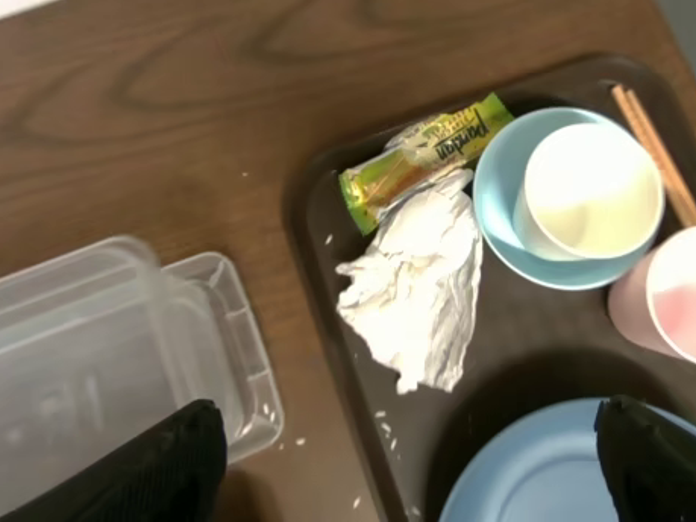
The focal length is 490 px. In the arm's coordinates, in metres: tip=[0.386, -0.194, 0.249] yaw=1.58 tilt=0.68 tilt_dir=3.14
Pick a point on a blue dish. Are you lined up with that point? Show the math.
Blue dish: at (583, 273)
Going straight down, the gripper lands at: (399, 380)
Offset right in the picture ≈ 0.114 m
Offset up in the picture ≈ 0.068 m
Picture right, in the arm's axes = (cos(yaw), sin(yaw)) = (cos(1.58), sin(1.58)) = (-0.009, 1.000)
Picture up, in the arm's axes = (-sin(yaw), cos(yaw)) = (-1.000, -0.009)
Move = offset right · picture right + offset up · picture up = 0.114 · (-0.009, 1.000) + 0.068 · (-1.000, -0.009) = (-0.069, 0.113) m
New position = tip + move = (0.386, -0.194) + (-0.069, 0.113) = (0.317, -0.081) m
Distance to move = √((-0.069)² + 0.113²) = 0.132 m
Lined up (within 0.02 m)? 0.132 ≥ 0.02, so no
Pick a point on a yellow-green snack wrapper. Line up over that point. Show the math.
Yellow-green snack wrapper: at (438, 144)
Going straight down, the gripper lands at: (399, 380)
Offset right in the picture ≈ 0.027 m
Offset up in the picture ≈ 0.169 m
Picture right, in the arm's axes = (cos(yaw), sin(yaw)) = (cos(1.58), sin(1.58)) = (-0.009, 1.000)
Picture up, in the arm's axes = (-sin(yaw), cos(yaw)) = (-1.000, -0.009)
Move = offset right · picture right + offset up · picture up = 0.027 · (-0.009, 1.000) + 0.169 · (-1.000, -0.009) = (-0.169, 0.025) m
New position = tip + move = (0.386, -0.194) + (-0.169, 0.025) = (0.217, -0.169) m
Distance to move = √((-0.169)² + 0.025²) = 0.171 m
Already lined up (within 0.02 m)? 0.171 ≥ 0.02, so no
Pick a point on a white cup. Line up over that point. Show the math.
White cup: at (590, 202)
Going straight down, the gripper lands at: (399, 380)
Offset right in the picture ≈ 0.104 m
Offset up in the picture ≈ 0.100 m
Picture right, in the arm's axes = (cos(yaw), sin(yaw)) = (cos(1.58), sin(1.58)) = (-0.009, 1.000)
Picture up, in the arm's axes = (-sin(yaw), cos(yaw)) = (-1.000, -0.009)
Move = offset right · picture right + offset up · picture up = 0.104 · (-0.009, 1.000) + 0.100 · (-1.000, -0.009) = (-0.101, 0.103) m
New position = tip + move = (0.386, -0.194) + (-0.101, 0.103) = (0.285, -0.091) m
Distance to move = √((-0.101)² + 0.103²) = 0.144 m
Already lined up (within 0.02 m)? 0.144 ≥ 0.02, so no
